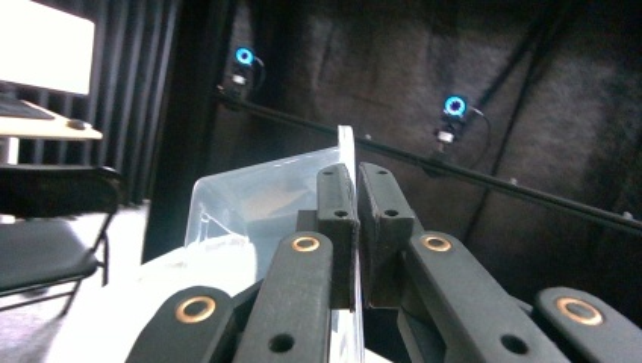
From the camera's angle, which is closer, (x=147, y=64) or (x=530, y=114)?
(x=530, y=114)

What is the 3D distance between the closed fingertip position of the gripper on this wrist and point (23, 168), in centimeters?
98.4

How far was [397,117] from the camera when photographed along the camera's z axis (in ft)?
4.080

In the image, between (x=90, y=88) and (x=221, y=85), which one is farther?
(x=90, y=88)

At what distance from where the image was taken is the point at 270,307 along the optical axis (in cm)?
5.7

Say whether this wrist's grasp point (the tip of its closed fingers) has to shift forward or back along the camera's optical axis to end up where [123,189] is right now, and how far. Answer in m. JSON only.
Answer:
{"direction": "forward", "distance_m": 0.881}

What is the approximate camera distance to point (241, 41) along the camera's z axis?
1.408 meters

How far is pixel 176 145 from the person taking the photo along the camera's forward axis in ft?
4.536

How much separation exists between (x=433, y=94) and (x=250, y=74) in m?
0.762

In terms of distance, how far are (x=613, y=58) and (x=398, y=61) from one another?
0.649 metres

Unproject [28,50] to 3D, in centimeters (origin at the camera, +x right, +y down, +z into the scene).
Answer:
(-131.4, -58.9, 146.5)

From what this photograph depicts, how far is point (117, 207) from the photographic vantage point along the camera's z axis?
100.8 centimetres

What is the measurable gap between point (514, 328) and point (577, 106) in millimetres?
1283

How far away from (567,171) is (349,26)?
92.8 cm

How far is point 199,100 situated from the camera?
140.8 cm

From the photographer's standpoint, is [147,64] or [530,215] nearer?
[530,215]

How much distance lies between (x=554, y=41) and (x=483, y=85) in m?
0.238

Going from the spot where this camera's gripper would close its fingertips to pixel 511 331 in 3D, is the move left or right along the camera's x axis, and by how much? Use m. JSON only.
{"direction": "right", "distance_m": 0.020}

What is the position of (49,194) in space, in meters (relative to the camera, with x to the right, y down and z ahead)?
(-0.712, 0.033, 0.853)

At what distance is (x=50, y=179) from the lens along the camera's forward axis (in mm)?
831

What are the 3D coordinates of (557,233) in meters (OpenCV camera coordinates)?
(0.780, 0.171, 1.075)

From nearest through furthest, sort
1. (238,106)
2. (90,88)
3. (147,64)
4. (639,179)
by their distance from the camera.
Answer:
(639,179) → (238,106) → (90,88) → (147,64)

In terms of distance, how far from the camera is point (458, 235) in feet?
3.918

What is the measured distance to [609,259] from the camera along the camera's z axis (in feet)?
3.380

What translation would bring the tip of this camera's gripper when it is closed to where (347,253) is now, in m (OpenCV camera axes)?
(-0.003, 0.011, -0.031)

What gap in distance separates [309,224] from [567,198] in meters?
1.257

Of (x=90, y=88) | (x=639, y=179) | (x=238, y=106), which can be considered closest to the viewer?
(x=639, y=179)
